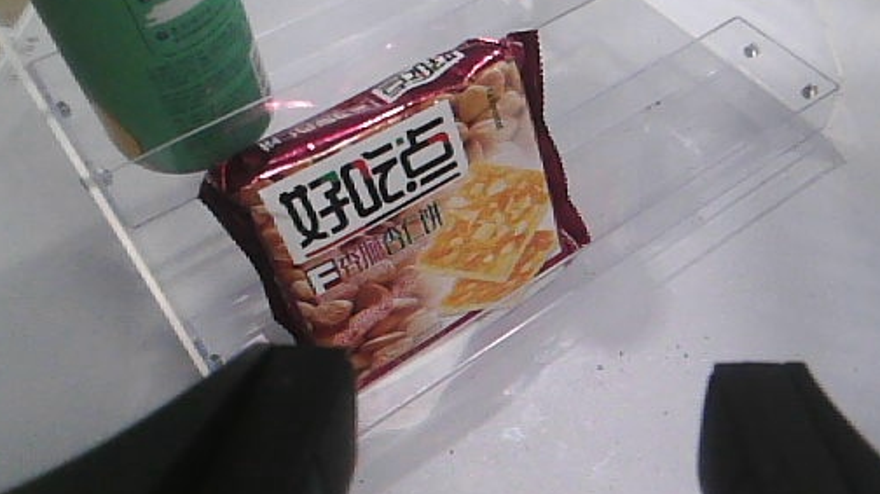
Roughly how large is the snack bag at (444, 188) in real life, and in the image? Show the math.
Actual span ≈ 13.5 cm
Edge pixels: (265, 289), (547, 131)
Span in pixels = √((547 − 265)² + (289 − 131)²) = 323 px
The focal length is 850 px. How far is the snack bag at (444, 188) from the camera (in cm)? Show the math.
Depth = focal length × actual span ÷ span in pixels = 850 × 13.5 ÷ 323 = 35.5 cm
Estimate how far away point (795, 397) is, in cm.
10.3
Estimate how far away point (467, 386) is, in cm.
39.6
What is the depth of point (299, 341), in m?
0.347
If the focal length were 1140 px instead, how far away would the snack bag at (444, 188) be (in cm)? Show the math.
Depth = focal length × actual span ÷ span in pixels = 1140 × 13.5 ÷ 323 = 47.6 cm
